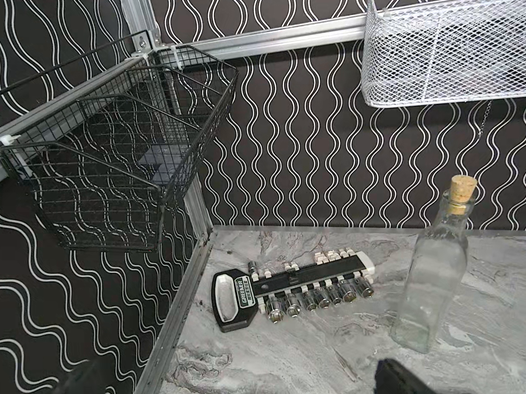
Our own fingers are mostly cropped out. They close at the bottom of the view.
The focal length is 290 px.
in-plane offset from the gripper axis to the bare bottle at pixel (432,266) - right: 23.2 cm, then down: 12.1 cm
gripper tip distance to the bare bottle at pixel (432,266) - 34.2 cm
